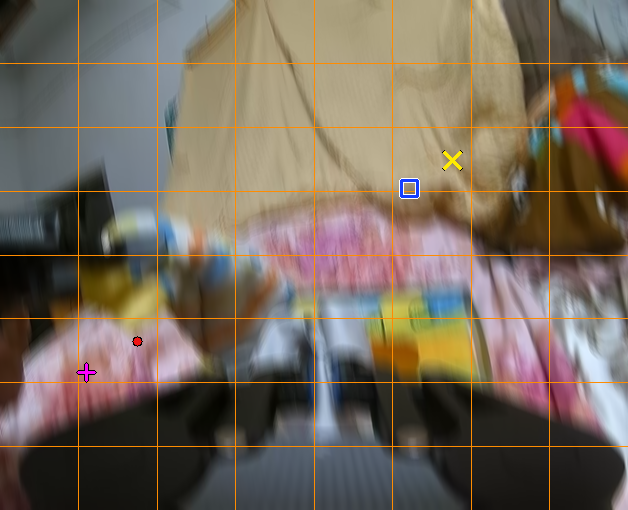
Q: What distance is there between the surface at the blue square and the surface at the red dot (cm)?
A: That's roughly 56.0 cm.
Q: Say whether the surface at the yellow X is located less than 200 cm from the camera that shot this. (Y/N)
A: Y
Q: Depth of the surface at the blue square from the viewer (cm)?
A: Close to 58.5 cm.
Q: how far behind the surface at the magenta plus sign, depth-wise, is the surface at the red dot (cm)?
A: 8.6 cm.
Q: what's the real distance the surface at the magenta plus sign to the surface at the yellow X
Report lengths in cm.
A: Estimated: 86.4 cm.
